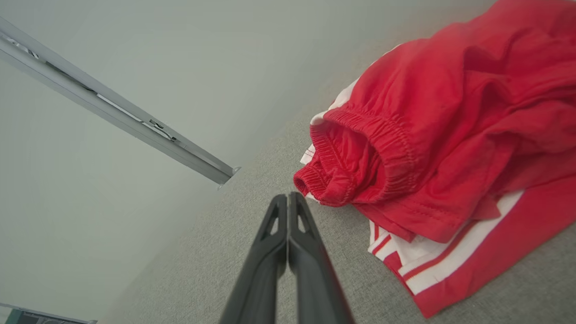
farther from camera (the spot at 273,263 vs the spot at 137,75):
The spot at 137,75
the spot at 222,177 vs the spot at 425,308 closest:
The spot at 425,308
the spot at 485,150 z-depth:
13.1 cm
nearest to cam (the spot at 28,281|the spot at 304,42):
The spot at 304,42
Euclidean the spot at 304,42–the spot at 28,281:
125.1 cm
